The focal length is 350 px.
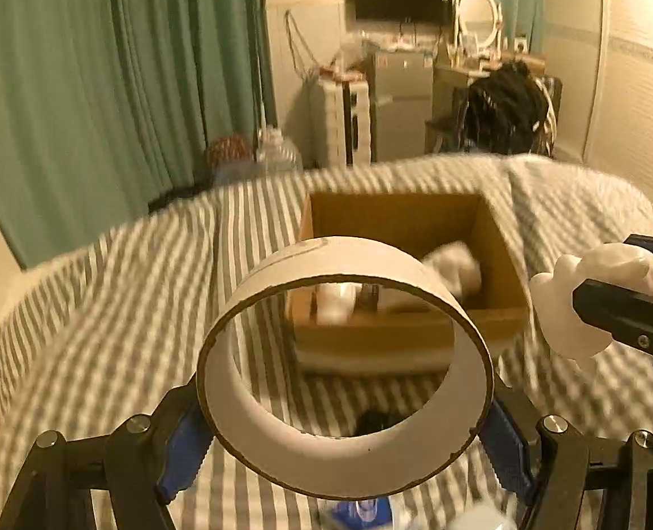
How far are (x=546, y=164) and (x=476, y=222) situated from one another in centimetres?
42.3

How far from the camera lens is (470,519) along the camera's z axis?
0.206 metres

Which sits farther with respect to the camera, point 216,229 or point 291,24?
point 291,24

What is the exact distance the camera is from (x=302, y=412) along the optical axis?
12.14 inches

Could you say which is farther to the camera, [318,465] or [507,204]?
[507,204]

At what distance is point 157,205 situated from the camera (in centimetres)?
199.7

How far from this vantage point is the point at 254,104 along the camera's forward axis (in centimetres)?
208.7

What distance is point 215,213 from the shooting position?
1.795 ft

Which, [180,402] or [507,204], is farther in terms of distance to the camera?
[507,204]

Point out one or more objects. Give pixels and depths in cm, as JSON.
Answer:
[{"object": "bed", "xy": [133, 283], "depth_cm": 32.4}, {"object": "tape roll", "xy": [269, 418], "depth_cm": 11.2}]

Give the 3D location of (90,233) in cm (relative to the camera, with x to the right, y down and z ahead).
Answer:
(-89.5, -11.6, 109.5)

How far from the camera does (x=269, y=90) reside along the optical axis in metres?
1.995

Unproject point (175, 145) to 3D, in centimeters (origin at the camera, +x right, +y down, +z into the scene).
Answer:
(-100.5, -78.4, 205.4)

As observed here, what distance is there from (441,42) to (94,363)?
2.572 metres

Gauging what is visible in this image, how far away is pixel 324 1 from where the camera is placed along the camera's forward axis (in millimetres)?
1710

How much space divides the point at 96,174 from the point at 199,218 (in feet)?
3.554

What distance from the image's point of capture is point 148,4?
1.449 meters

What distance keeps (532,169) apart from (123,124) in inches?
79.44
